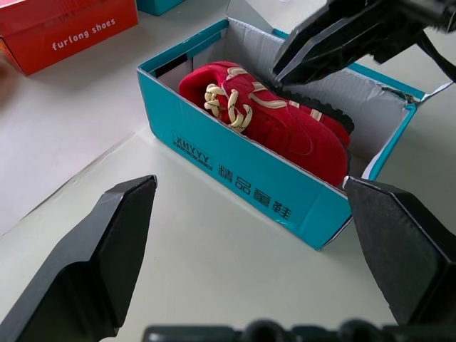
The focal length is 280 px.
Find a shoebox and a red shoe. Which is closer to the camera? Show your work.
Shoebox: at (41, 31), depth ≈ 37.2 cm
Red shoe: at (295, 131), depth ≈ 23.0 cm
Compare the depths: 23.0 < 37.2
Answer: red shoe
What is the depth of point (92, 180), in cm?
29.3
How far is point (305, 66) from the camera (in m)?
0.170
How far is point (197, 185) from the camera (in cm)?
28.9
